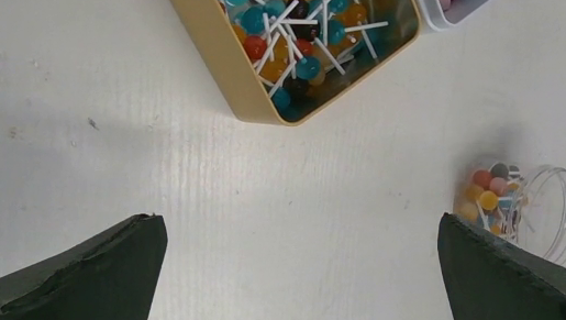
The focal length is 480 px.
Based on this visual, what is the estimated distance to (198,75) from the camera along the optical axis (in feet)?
0.87

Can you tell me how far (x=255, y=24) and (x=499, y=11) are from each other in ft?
0.76

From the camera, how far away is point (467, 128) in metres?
0.38

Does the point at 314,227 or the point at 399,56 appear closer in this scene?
the point at 314,227

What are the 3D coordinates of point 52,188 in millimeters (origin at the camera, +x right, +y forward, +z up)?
(-112, 236, -14)

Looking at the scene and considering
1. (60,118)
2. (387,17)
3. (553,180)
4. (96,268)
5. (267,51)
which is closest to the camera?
(96,268)

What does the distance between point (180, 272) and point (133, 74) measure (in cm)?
11.2

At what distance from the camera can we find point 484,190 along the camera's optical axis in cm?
37.7

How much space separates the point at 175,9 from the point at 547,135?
1.179ft

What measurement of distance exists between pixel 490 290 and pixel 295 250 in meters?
0.21

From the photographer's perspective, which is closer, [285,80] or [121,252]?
[121,252]

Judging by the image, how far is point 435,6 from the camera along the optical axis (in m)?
0.26

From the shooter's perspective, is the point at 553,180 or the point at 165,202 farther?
the point at 553,180

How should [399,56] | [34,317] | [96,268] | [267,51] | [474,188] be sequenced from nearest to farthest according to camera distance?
[34,317] → [96,268] → [267,51] → [399,56] → [474,188]

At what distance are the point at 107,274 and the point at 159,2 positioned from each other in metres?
0.18

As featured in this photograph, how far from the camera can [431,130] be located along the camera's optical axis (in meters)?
0.36

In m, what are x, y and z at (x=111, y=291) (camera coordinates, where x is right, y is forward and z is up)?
(-0.040, 0.112, -0.031)

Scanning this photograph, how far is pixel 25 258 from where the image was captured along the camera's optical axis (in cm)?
23.3

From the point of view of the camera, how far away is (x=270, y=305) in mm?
304

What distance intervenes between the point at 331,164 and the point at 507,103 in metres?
0.19

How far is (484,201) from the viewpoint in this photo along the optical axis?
0.37 metres

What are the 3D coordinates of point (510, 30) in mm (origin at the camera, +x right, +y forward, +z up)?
(191, 392, 109)

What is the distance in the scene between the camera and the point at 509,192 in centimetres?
37.6
